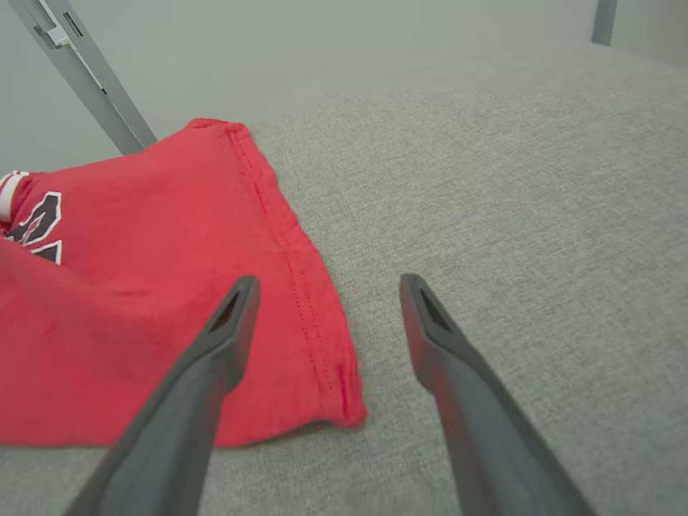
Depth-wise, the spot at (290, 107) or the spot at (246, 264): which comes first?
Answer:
the spot at (246, 264)
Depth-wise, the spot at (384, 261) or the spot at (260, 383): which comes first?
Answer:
the spot at (260, 383)
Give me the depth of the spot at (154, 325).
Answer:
about 5.9 inches
